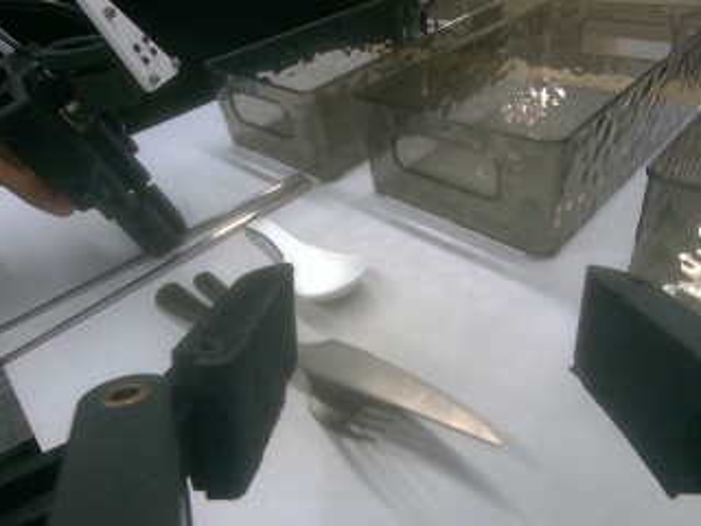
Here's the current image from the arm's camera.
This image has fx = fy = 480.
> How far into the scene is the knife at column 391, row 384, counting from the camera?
22.4 cm.
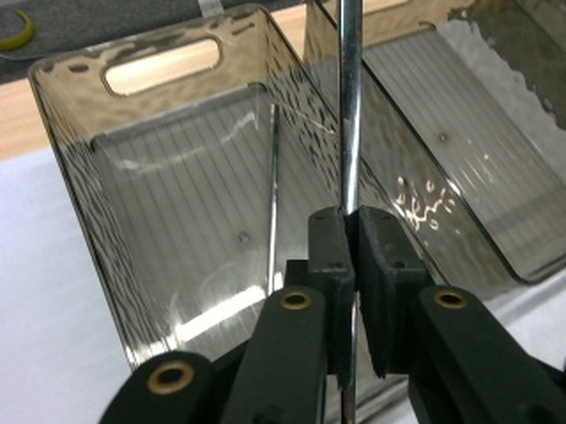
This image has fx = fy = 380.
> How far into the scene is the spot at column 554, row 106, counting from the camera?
28.6 cm.
